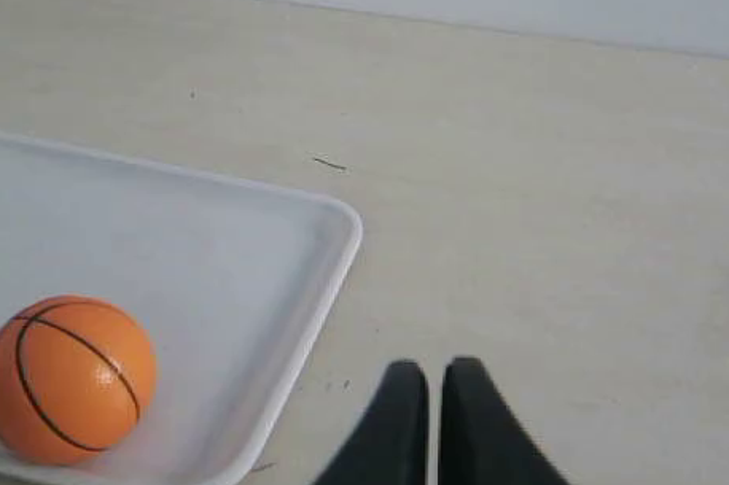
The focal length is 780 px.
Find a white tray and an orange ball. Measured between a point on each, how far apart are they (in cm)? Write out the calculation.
White tray: at (206, 232), depth ≈ 41.6 cm
Orange ball: at (66, 377), depth ≈ 27.2 cm
Gap in the image plane ≈ 4.5 cm
Depth gap = 41.6 − 27.2 = 14.4 cm
Distance = √(gap in the image plane² + depth gap²) = √(4.5² + 14.4²) = 15.1 cm
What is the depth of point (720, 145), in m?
0.534
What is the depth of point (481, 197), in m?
0.462
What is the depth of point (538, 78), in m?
0.595
